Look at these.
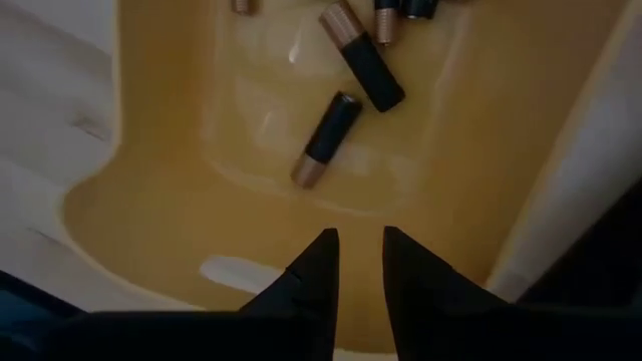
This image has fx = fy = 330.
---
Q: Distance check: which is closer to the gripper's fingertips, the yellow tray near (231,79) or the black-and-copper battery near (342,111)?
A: the black-and-copper battery
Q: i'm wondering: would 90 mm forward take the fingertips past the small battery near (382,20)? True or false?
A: true
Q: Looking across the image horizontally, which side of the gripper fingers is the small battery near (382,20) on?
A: right
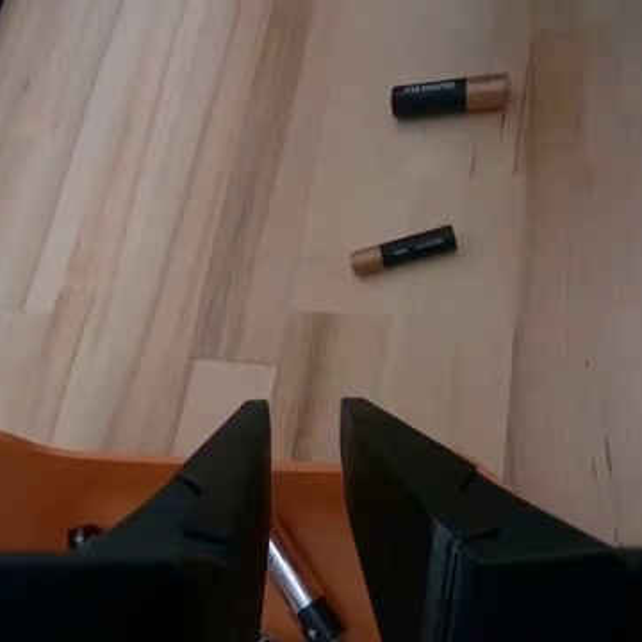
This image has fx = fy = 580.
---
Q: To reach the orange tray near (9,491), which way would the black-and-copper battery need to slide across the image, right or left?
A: left
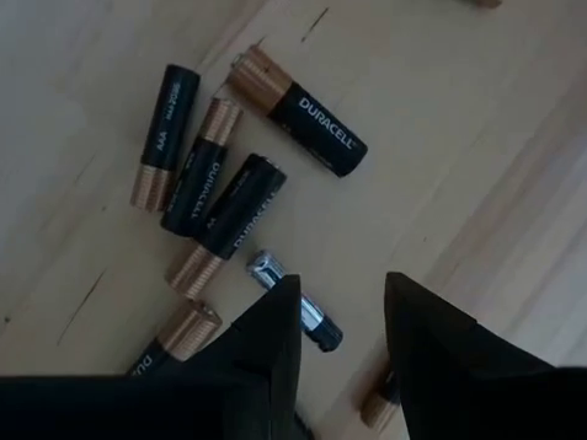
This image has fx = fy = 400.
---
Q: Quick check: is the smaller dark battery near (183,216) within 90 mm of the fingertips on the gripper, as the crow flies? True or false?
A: true
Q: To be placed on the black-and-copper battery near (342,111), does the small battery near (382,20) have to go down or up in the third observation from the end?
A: down
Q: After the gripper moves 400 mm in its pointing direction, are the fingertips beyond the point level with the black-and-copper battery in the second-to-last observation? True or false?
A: true
